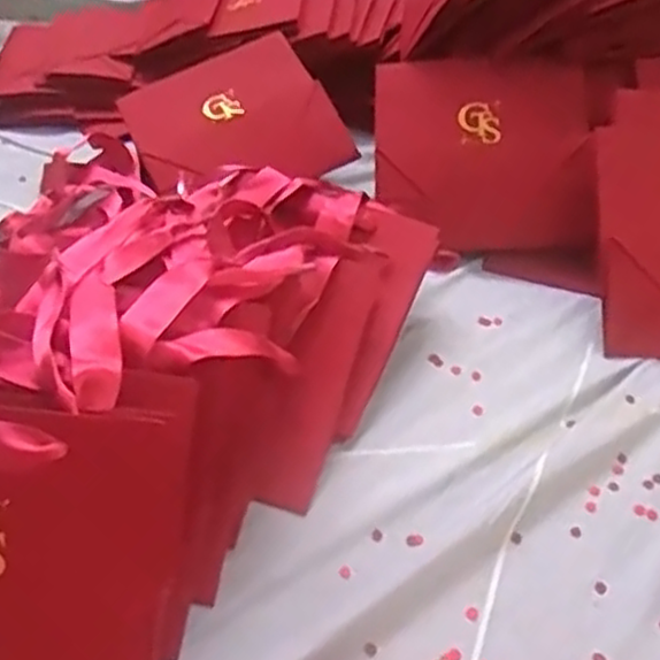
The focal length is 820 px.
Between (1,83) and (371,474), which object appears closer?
(371,474)

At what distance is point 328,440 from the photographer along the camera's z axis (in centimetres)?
42.1

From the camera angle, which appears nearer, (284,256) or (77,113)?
(284,256)

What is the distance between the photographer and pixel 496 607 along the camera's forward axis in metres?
0.37

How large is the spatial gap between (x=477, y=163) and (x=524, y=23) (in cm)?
10.2

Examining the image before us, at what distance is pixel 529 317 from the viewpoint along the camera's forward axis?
0.51 meters

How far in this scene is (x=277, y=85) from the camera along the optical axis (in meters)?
0.61

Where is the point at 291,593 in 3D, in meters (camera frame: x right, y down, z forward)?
(-0.017, 0.118, 0.372)

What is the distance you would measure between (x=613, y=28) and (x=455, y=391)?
27.6 centimetres

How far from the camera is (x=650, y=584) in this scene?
380mm

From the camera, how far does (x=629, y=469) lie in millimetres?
425

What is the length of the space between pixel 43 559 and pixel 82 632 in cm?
3.2

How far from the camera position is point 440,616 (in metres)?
0.36

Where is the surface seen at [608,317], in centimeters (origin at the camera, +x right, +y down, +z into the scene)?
(16.5, -0.7, 49.0)

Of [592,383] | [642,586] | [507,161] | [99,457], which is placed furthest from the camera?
[507,161]

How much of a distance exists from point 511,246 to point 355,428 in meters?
0.18

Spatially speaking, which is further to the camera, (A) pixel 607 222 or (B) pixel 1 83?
(B) pixel 1 83

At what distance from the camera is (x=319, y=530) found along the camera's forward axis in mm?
393

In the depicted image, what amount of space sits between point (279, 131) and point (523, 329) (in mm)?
234

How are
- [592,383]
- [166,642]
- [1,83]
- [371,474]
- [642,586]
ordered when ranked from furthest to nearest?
[1,83], [592,383], [371,474], [642,586], [166,642]

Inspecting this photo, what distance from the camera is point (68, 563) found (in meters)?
0.31

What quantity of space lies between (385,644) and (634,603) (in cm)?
11.4

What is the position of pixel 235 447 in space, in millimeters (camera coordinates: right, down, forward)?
(-44, 55, 381)
